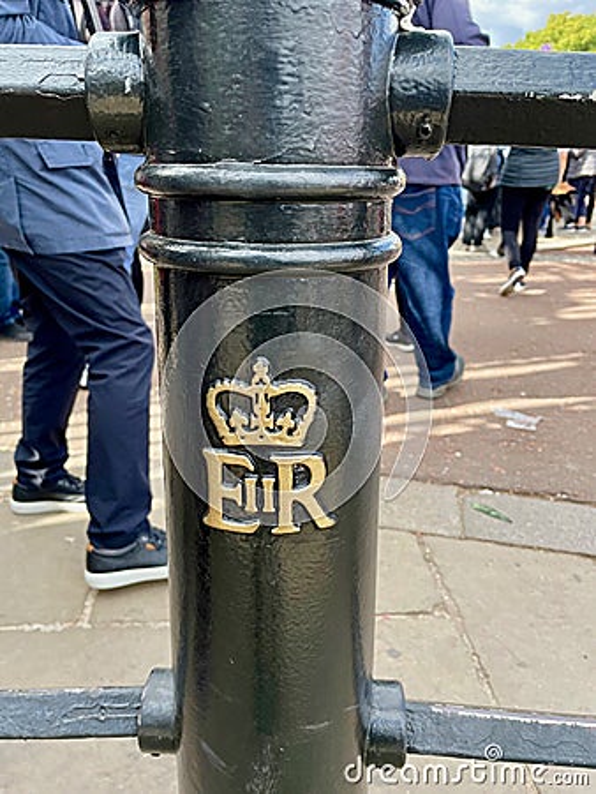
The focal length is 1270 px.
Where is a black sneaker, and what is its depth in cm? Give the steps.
Pixel: (129, 561)
Edge pixels: (85, 576), (166, 549)
Span in pixels = sqrt((166 - 85)^2 + (576 - 549)^2) = 85 px
Actual span: about 23.6 cm
Distance from the camera = focal length * actual span / span in pixels = 1270 * 23.6 / 85 = 352.6 cm
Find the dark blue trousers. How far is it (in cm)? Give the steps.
Pixel: (117, 383)
Edge pixels: (71, 256), (110, 546)
Span in pixels = sqrt((110 - 71)^2 + (546 - 256)^2) = 293 px
Actual span: about 78.9 cm
Distance from the camera = focal length * actual span / span in pixels = 1270 * 78.9 / 293 = 342.0 cm
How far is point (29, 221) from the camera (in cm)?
329.6
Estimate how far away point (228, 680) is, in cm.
207.8
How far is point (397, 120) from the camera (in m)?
1.938
